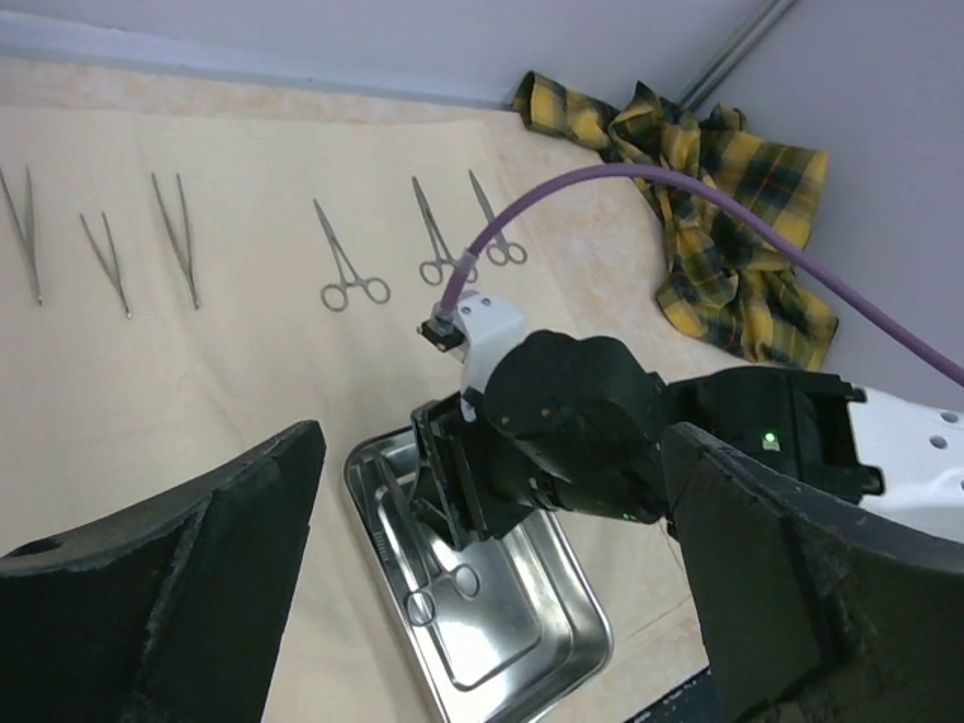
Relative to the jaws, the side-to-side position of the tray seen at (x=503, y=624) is 1 cm to the right.
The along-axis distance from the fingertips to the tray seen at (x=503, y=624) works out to 7 cm.
